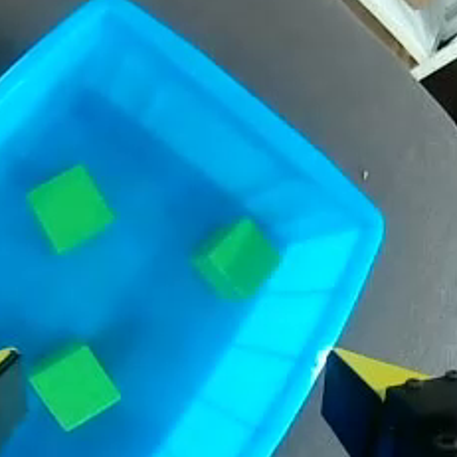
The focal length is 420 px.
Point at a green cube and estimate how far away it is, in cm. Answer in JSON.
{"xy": [72, 212], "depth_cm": 17.3}
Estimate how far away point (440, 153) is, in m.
0.307
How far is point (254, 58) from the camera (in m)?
0.263
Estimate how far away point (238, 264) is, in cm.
19.1
